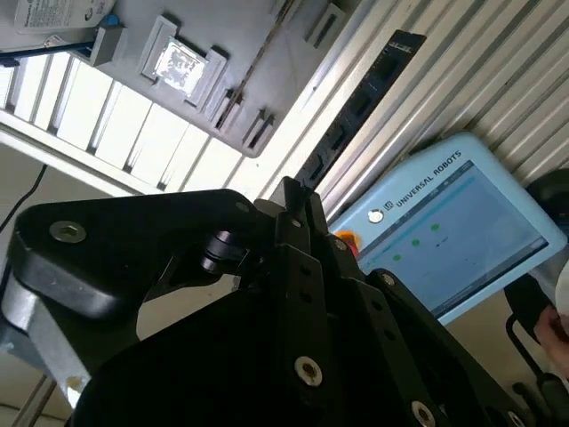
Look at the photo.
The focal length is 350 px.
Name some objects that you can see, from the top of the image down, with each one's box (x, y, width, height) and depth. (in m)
1. gray plastic board: [99, 0, 259, 157], 0.305 m
2. black plastic strip: [295, 30, 131, 159], 0.132 m

